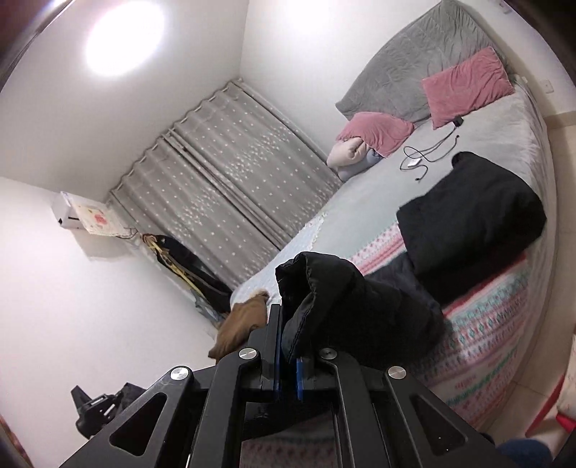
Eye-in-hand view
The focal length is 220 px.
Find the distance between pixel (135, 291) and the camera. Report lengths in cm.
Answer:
185.2 centimeters
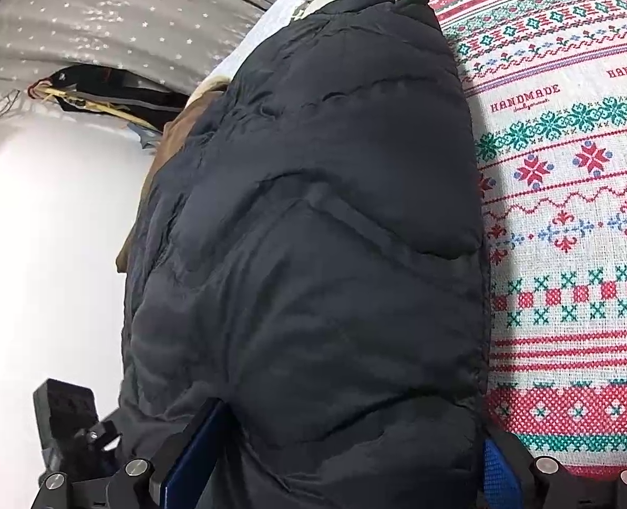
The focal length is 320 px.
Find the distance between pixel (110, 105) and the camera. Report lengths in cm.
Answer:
173.4 centimeters
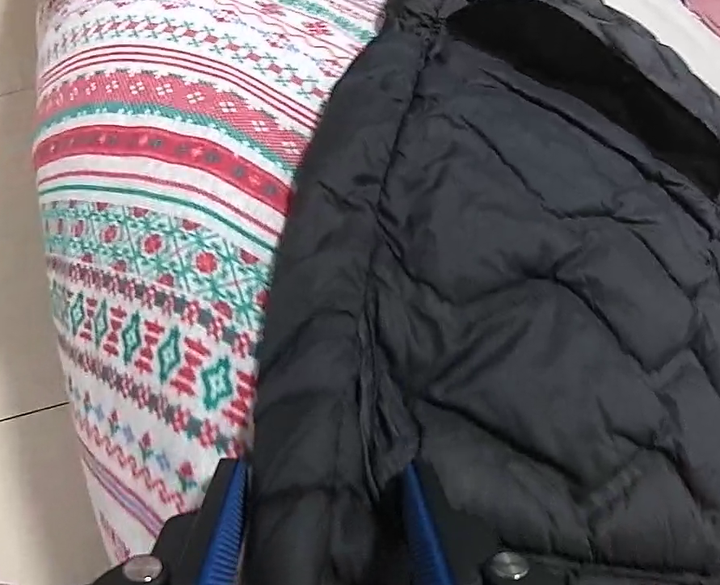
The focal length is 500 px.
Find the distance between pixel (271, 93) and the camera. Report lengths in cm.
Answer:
20.3 centimeters
